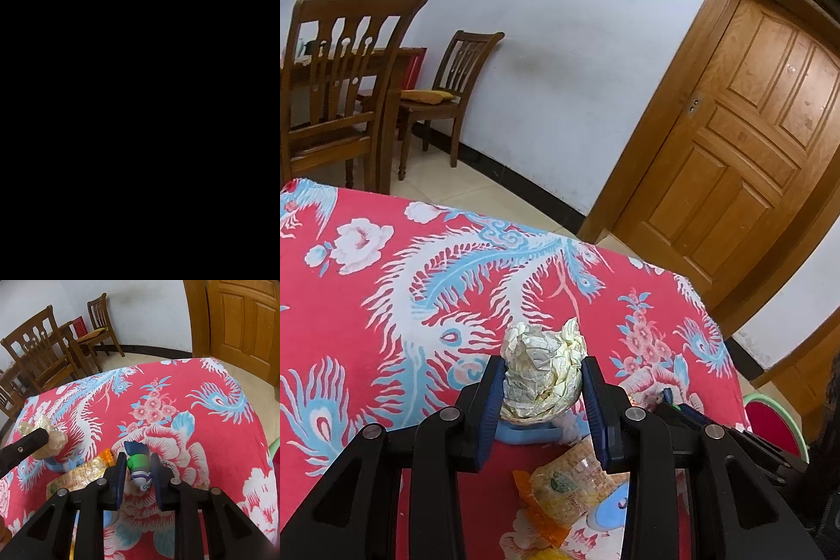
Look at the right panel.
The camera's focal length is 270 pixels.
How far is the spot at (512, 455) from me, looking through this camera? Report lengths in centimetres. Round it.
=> 13 centimetres.
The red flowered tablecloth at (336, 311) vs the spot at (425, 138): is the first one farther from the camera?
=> No.
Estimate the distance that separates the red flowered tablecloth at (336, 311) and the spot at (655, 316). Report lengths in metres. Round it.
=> 0.30 metres.
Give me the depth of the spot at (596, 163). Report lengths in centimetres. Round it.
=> 121 centimetres.
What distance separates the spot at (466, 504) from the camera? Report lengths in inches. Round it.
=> 4 inches.
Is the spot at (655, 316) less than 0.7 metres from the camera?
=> Yes.
